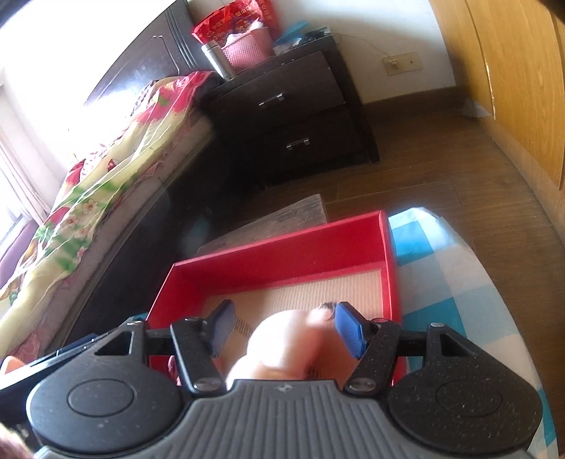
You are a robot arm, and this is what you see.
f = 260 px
- In this photo, does the point at <367, 222> lie less than 0.4 m from the point the shot was taken from? Format: JSON
- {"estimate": true}
- Find the box and give the pixel. Format: JSON
- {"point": [283, 258]}
